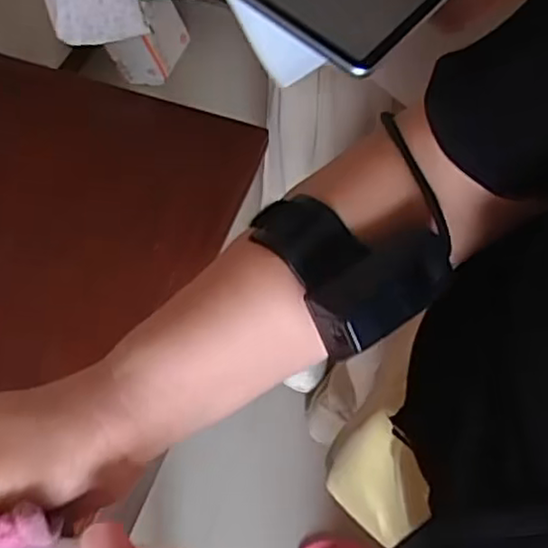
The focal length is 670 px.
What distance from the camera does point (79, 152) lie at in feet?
2.305

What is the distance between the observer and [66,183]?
700 mm

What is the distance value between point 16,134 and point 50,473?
0.534m

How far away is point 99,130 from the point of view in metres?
0.706

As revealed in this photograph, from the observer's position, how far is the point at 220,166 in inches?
27.71

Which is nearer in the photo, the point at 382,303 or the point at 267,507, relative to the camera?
the point at 382,303

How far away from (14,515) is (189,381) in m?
0.086

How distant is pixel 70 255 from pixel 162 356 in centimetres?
45.4

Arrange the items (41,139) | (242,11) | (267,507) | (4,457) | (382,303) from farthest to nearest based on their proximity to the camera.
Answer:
(267,507) > (41,139) > (242,11) > (382,303) > (4,457)

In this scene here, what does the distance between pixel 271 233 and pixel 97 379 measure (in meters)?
0.107

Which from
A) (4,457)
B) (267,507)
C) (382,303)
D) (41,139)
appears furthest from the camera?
(267,507)

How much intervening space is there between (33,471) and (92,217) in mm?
490

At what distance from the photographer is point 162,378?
11.18 inches

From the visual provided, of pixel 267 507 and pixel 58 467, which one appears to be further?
pixel 267 507

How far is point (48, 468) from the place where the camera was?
25.2 centimetres

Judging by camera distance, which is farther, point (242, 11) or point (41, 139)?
point (41, 139)

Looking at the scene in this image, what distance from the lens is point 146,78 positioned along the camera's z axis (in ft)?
5.379

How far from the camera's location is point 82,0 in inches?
25.25

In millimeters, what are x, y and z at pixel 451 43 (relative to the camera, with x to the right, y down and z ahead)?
(118, -156, 443)

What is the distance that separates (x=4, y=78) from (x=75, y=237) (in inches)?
7.87

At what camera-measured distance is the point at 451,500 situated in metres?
0.326

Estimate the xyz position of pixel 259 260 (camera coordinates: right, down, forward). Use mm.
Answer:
(-8, -8, 320)

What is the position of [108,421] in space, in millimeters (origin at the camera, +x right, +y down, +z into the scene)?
(-67, 57, 268)
